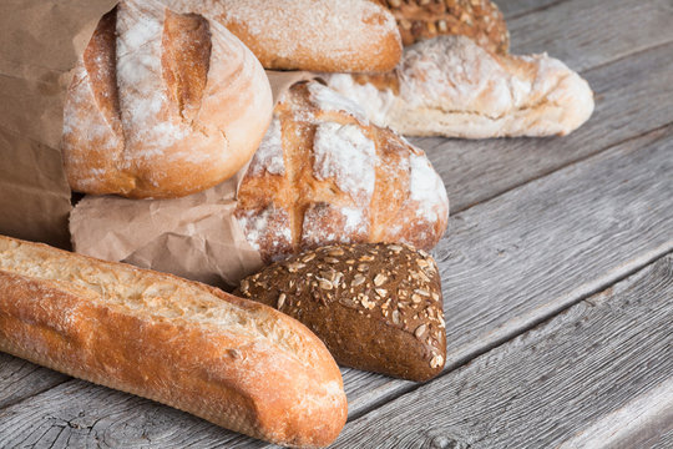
As far as I can tell, the crusty bread roll at pixel column 470, row 94 is 79.6 cm from the camera.
